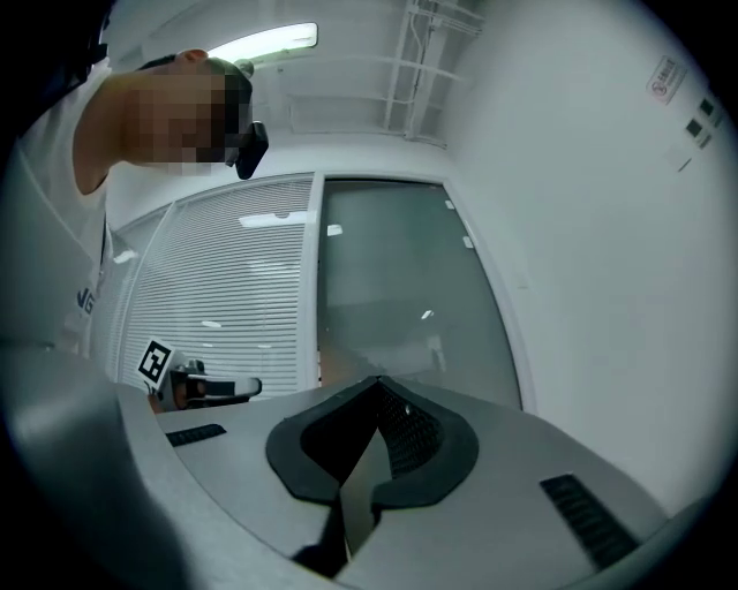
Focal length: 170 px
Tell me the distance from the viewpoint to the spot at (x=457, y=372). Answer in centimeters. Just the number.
51.4

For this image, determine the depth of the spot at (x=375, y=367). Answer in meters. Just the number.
0.499

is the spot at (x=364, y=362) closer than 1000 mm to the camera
Yes.

